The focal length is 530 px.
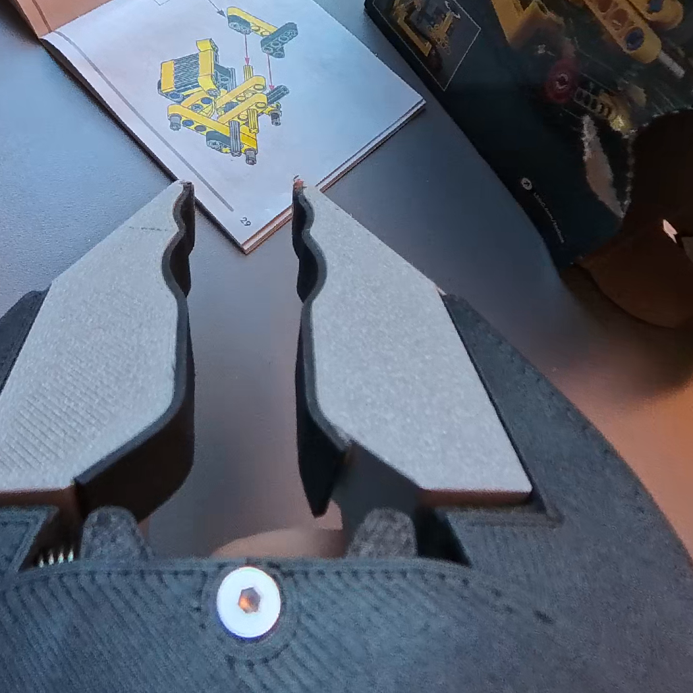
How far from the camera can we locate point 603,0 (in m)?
0.140

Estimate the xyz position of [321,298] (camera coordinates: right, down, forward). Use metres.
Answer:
(-0.005, -0.009, 0.095)

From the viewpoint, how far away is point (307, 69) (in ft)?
0.645

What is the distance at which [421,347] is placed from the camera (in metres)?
0.089

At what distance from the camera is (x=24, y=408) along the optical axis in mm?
69

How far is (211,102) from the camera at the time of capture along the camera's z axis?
0.594 feet

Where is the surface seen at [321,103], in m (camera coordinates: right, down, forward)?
(-0.009, -0.095, 0.195)

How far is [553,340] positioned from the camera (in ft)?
0.646

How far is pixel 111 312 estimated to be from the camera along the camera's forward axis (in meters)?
0.085

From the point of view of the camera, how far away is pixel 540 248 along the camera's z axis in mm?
206

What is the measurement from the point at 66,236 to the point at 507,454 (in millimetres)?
145
